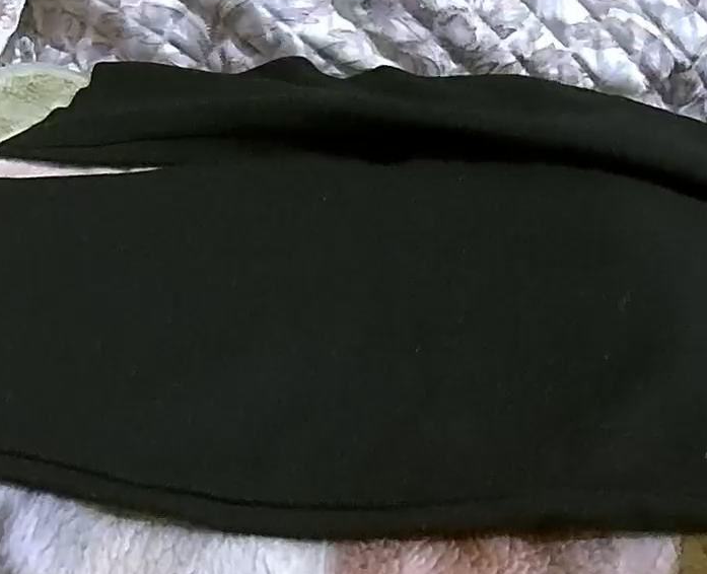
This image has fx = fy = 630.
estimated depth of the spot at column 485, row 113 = 27.5 centimetres.
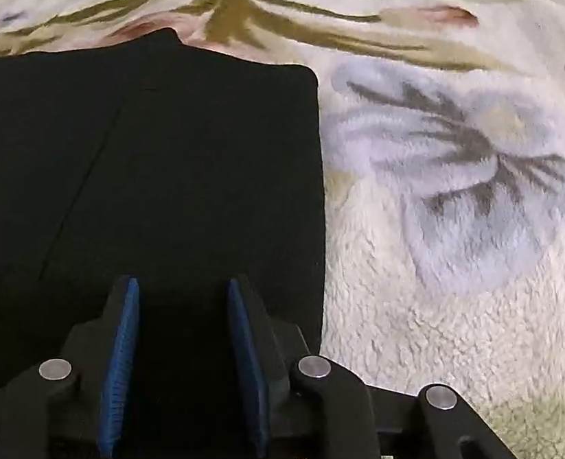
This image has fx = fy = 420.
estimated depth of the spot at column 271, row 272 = 12.8 centimetres.
